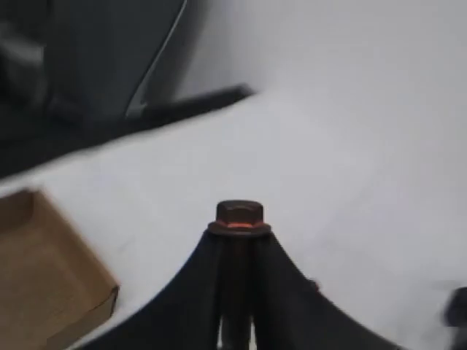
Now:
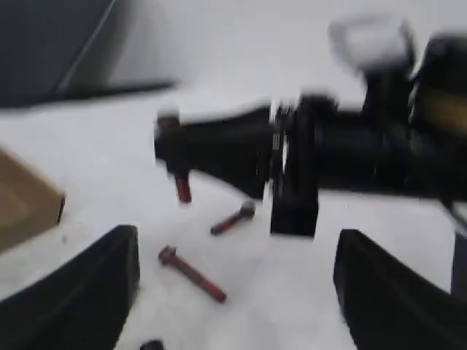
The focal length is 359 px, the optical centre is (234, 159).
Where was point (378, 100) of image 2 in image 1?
moved
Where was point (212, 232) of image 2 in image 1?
hidden
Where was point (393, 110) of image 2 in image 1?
moved
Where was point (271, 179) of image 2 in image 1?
moved
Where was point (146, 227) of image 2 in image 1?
hidden
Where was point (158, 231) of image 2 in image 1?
hidden
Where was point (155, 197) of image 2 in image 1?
hidden
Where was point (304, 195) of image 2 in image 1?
moved
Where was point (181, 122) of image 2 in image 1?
moved
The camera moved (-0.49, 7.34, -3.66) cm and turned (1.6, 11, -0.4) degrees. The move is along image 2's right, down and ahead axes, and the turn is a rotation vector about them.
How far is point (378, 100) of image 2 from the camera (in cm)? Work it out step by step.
In image 1: it moved, so can't triangulate
Estimated depth ≈ 19.7 cm
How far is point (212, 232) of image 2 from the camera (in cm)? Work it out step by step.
In image 1: hidden, so can't triangulate
Estimated depth ≈ 39.2 cm
